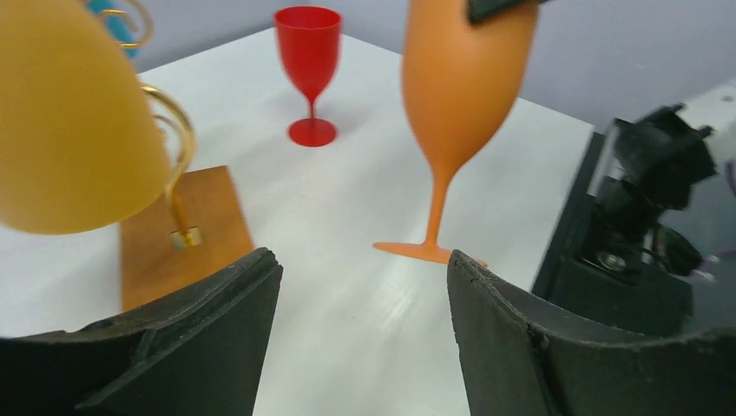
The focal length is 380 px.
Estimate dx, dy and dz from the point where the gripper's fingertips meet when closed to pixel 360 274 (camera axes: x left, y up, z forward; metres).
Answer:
(0.008, -0.049, 0.247)

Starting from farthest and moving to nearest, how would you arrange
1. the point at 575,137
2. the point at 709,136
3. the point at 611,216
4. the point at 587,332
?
1. the point at 575,137
2. the point at 611,216
3. the point at 709,136
4. the point at 587,332

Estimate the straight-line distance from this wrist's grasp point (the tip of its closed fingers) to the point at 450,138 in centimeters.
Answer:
11.5

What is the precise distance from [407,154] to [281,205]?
0.673 ft

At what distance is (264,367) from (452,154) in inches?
9.28

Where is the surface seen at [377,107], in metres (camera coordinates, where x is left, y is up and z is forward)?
(-0.007, 0.180, 0.642)

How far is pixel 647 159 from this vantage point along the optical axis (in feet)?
1.275

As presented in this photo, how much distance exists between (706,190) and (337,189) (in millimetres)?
567

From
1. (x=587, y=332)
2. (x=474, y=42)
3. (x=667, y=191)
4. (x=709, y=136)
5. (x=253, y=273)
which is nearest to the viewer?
(x=587, y=332)

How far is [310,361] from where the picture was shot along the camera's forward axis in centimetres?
32.7

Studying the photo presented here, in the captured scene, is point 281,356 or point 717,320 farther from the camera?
point 717,320

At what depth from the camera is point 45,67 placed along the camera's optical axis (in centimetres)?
13.9

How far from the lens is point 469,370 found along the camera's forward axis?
0.364 ft

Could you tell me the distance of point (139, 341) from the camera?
2.52 inches

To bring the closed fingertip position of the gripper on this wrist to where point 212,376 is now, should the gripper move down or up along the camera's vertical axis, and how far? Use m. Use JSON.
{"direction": "down", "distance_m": 0.024}

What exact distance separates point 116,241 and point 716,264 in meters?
0.700

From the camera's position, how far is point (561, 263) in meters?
0.437

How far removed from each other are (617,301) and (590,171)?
24.8cm

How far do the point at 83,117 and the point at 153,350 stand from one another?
0.437 feet

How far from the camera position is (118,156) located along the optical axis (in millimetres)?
170

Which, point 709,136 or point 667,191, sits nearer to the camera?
point 709,136

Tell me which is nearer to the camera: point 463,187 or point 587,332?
point 587,332

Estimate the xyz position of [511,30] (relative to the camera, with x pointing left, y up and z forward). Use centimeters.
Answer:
(-7.8, 10.3, 21.2)

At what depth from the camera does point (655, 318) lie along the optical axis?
1.293 ft

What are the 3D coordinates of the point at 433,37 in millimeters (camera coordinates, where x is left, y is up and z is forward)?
(-35, 102, 219)

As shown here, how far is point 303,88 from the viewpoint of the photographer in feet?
1.632

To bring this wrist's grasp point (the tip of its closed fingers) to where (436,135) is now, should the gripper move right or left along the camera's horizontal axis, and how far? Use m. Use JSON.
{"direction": "right", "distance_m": 0.044}
